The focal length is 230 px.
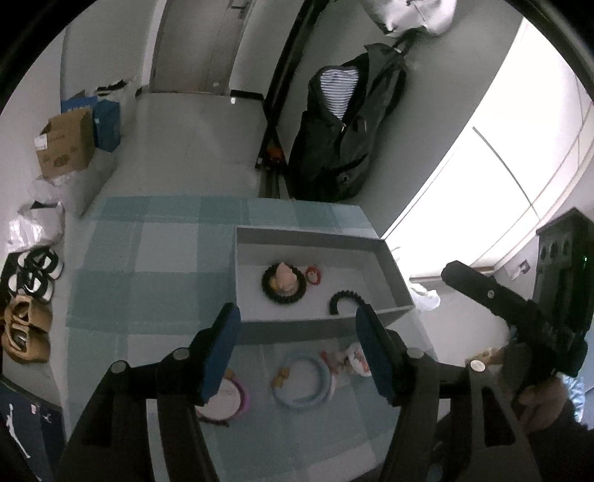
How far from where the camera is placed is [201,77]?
1.61 metres

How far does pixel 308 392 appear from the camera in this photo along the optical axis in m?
0.19

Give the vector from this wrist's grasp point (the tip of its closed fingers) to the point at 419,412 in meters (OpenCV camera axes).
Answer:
(0.034, 0.010, -0.085)

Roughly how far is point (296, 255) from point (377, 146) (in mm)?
432

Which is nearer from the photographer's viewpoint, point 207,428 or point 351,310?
point 207,428

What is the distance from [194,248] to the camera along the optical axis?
25.1cm

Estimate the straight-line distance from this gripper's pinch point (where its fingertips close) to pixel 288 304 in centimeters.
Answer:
11.6

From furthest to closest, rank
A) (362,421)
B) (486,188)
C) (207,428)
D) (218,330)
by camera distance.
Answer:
1. (486,188)
2. (362,421)
3. (207,428)
4. (218,330)

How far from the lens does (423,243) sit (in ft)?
1.98

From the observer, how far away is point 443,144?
13.26 inches

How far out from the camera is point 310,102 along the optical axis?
40.3 cm

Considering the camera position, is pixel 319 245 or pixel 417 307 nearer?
pixel 319 245

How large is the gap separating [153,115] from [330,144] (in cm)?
158.1

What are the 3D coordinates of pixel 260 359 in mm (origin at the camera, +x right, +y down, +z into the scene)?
(-35, 101, 199)

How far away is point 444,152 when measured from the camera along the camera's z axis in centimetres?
33.8

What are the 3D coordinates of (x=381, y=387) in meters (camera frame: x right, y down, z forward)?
(0.031, 0.050, 0.069)

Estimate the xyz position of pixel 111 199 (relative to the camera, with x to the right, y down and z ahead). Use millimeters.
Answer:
(-263, -76, 241)

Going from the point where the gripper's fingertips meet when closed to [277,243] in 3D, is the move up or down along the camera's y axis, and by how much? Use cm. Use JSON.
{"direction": "up", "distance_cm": 4.5}

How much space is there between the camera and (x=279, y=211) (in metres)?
0.34

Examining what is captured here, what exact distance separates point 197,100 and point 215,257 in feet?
6.98

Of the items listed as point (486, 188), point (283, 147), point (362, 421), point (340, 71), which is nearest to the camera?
point (362, 421)

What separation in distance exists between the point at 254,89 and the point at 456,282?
8.222ft

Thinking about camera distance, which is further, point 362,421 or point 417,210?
point 417,210

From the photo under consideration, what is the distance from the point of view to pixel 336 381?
20.4cm

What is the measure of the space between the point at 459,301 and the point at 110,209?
146.4cm

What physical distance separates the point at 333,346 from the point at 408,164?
41.2 cm

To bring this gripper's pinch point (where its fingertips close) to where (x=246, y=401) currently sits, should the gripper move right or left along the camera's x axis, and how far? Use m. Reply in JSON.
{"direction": "left", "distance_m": 0.043}
